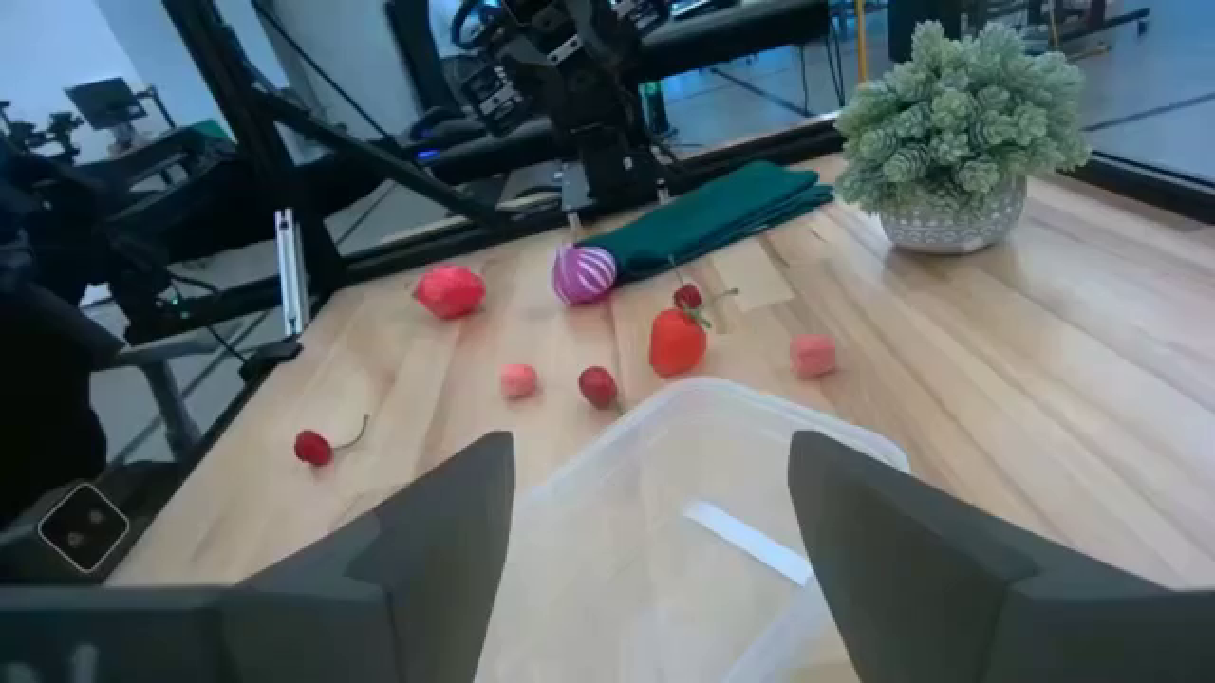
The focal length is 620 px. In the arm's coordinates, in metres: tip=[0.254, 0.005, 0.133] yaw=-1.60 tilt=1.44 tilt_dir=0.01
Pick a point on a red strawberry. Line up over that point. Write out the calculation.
Red strawberry: at (676, 332)
Going straight down, the gripper lands: below the picture
Gap right in the picture ≈ 0.003 m
Gap up in the picture ≈ 0.266 m
Picture right, in the arm's axes = (cos(yaw), sin(yaw)) = (cos(-1.60), sin(-1.60)) = (-0.029, -1.000)
Picture up, in the arm's axes = (-sin(yaw), cos(yaw)) = (1.000, -0.029)
Move = gap right × picture right + gap up × picture up = 0.003 × (-0.029, -1.000) + 0.266 × (1.000, -0.029) = (0.266, -0.011) m
Goal = tip + move = (0.254, 0.005) + (0.266, -0.011) = (0.520, -0.006) m
Length of the move = √(0.266² + (-0.011)²) = 0.266 m
Already lined up (within 0.02 m)? 0.266 ≥ 0.02, so no
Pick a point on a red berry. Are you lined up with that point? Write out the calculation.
Red berry: at (686, 295)
Going straight down, the gripper lands: below the picture
Gap right in the picture ≈ 0.017 m
Gap up in the picture ≈ 0.357 m
Picture right, in the arm's axes = (cos(yaw), sin(yaw)) = (cos(-1.60), sin(-1.60)) = (-0.029, -1.000)
Picture up, in the arm's axes = (-sin(yaw), cos(yaw)) = (1.000, -0.029)
Move = gap right × picture right + gap up × picture up = 0.017 × (-0.029, -1.000) + 0.357 × (1.000, -0.029) = (0.357, -0.027) m
Goal = tip + move = (0.254, 0.005) + (0.357, -0.027) = (0.611, -0.022) m
Length of the move = √(0.357² + (-0.027)²) = 0.358 m
Lined up (within 0.02 m)? 0.358 ≥ 0.02, so no
